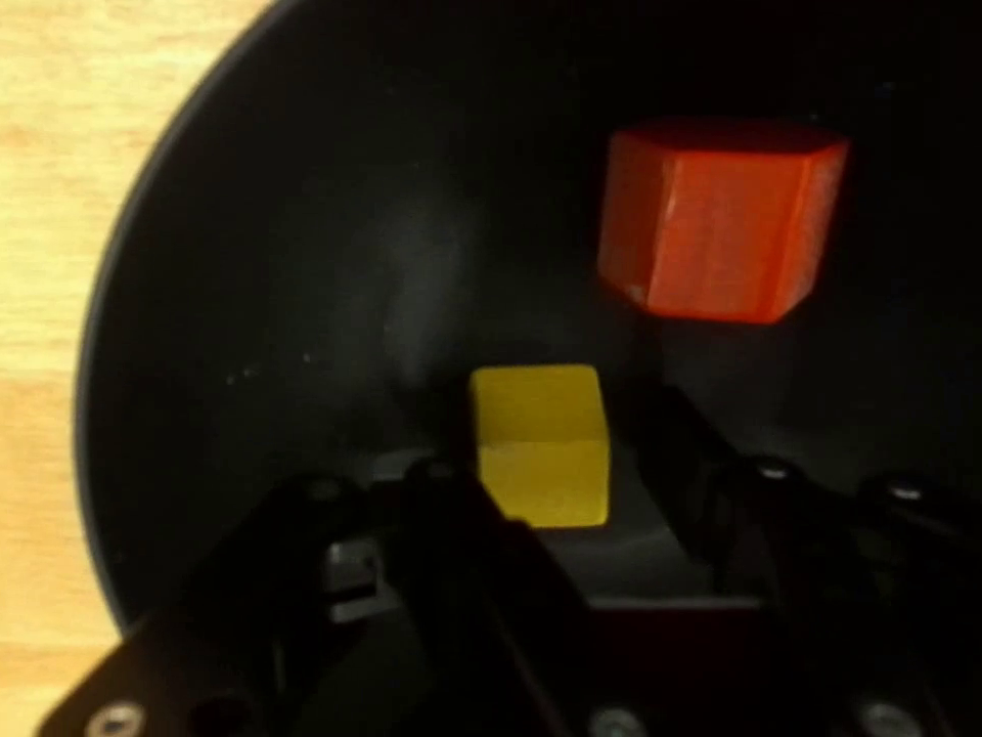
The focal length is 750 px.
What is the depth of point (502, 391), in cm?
15.1
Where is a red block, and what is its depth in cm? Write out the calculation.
Position in the image: (724, 230)
Edges: (602, 209), (827, 228)
Apparent size = sqrt((827 - 602)**2 + (228 - 209)**2) = 226 px
Real size ~ 3.7 cm
Depth = focal length * real size / apparent size = 750 * 3.7 / 226 = 12.3 cm
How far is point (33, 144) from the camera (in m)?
0.16
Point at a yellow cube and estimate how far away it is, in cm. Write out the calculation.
Position in the image: (541, 445)
Edges: (538, 365), (544, 528)
Apparent size = sqrt((544 - 538)**2 + (528 - 365)**2) = 163 px
Real size ~ 3.3 cm
Depth = focal length * real size / apparent size = 750 * 3.3 / 163 = 15.2 cm
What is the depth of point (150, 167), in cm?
9.3
